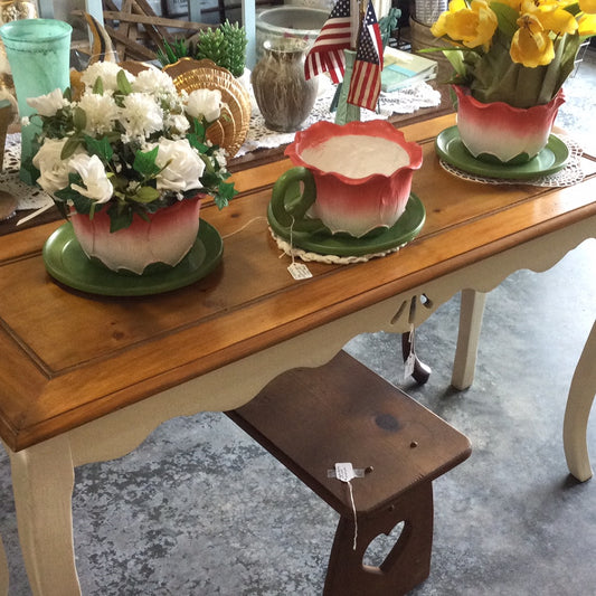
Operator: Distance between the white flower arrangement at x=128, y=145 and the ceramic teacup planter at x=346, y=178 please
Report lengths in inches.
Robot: 12.6 inches
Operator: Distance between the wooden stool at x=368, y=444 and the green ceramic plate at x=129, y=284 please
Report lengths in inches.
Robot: 21.4 inches
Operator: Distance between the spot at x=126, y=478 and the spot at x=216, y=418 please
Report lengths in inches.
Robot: 10.2 inches
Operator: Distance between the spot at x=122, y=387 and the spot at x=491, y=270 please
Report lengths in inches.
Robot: 26.1 inches
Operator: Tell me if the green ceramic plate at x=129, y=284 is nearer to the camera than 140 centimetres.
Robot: nope
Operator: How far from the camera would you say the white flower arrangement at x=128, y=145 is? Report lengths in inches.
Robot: 70.8 inches
